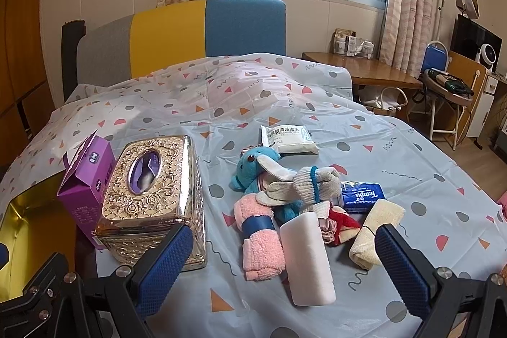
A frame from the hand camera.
Switching sharp focus from the blue plush elephant to the white sponge block at (306, 263), should the focus distance move nearer or farther? Answer in JSON. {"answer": "nearer"}
After a quarter turn clockwise of the image, which of the blue plush elephant or the white sponge block at (306, 263) lies closer to the right edge? Answer in JSON. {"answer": "the blue plush elephant"}
